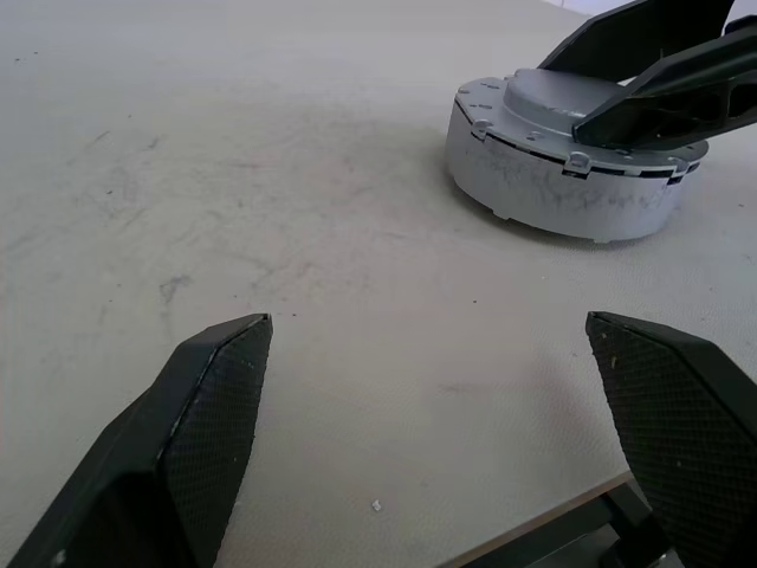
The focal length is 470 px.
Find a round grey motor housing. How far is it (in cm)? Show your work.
Position in the image: (516, 159)
Edges: (450, 123), (686, 182)
Apparent size = sqrt((686 - 450)^2 + (182 - 123)^2) = 243 px
Real size ≈ 8.7 cm
Distance from the camera = focal length * real size / apparent size = 470 * 8.7 / 243 = 16.8 cm
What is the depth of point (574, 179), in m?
0.153
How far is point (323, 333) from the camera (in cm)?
12.6
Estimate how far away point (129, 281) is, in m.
0.131
